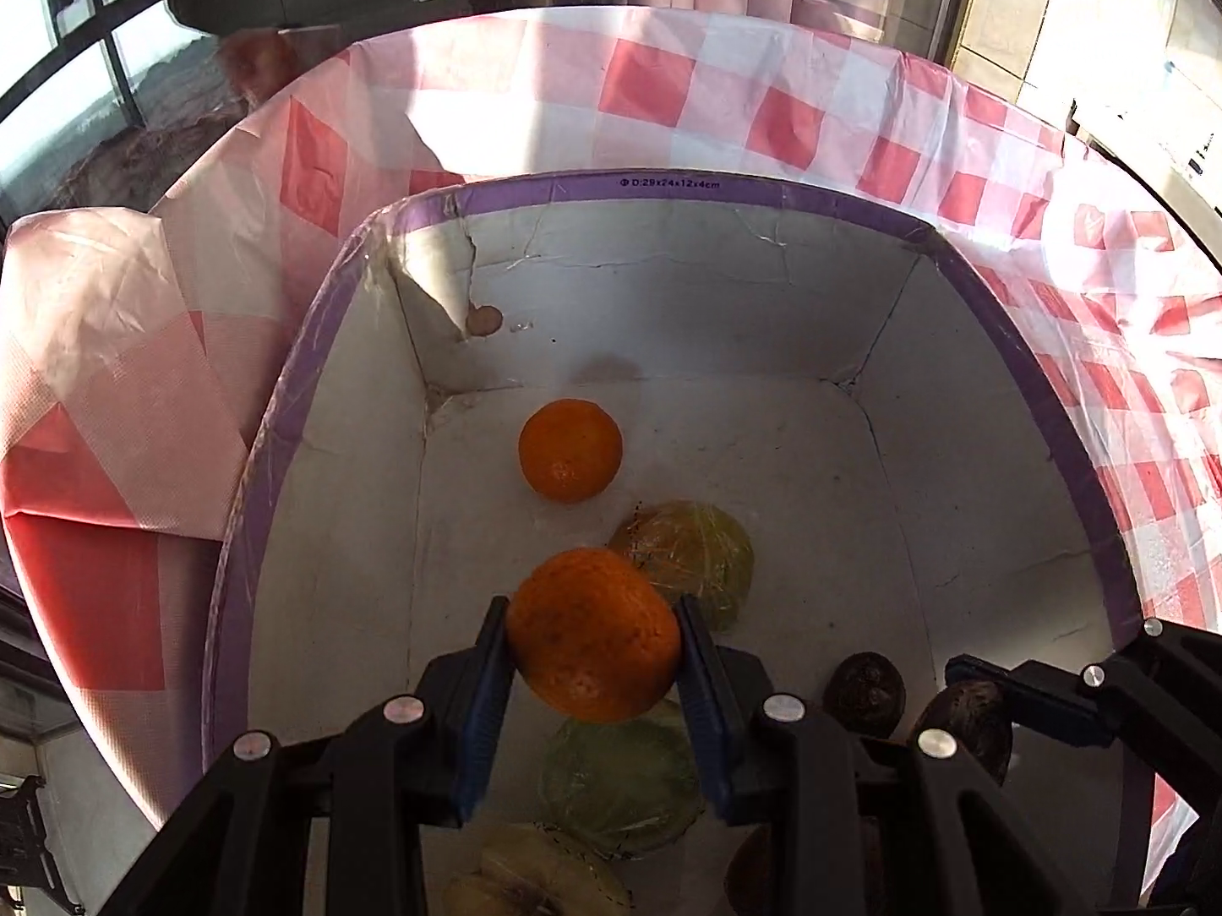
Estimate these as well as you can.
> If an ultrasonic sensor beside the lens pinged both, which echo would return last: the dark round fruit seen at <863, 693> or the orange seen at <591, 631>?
The dark round fruit.
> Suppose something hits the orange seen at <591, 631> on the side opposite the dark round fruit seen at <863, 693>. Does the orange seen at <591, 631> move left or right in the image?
Right.
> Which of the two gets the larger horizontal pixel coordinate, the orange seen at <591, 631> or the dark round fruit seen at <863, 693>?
The dark round fruit.
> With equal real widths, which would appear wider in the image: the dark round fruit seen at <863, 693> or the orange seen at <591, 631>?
The orange.
